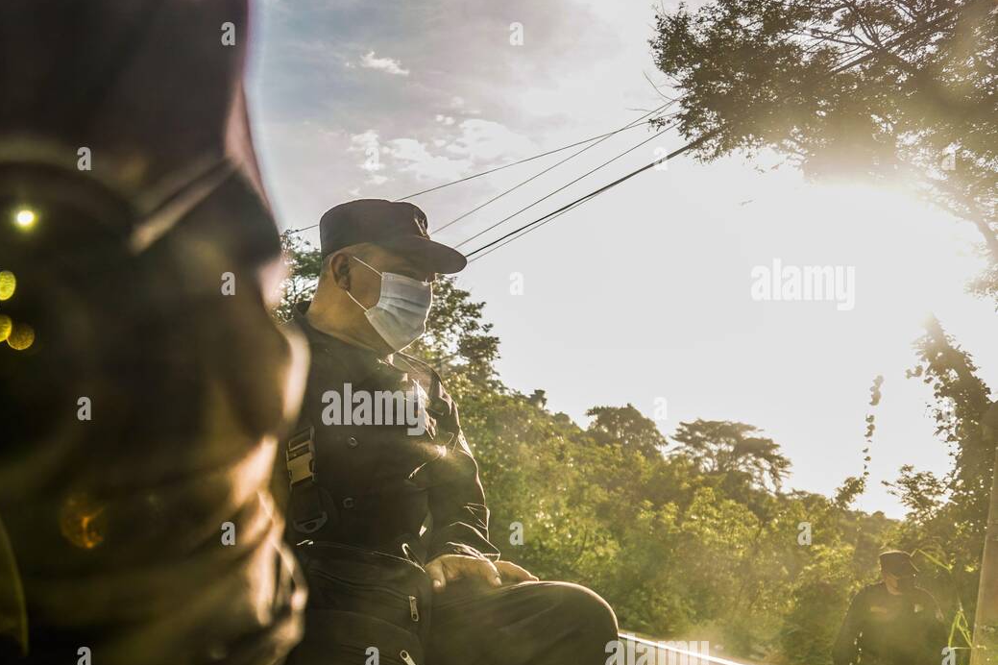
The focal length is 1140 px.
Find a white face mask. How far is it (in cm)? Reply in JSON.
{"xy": [399, 307], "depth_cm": 213.0}
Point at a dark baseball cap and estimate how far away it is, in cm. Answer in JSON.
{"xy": [387, 233], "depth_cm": 214.4}
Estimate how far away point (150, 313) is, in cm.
74.1
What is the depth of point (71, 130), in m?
0.74
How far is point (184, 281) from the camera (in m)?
0.75
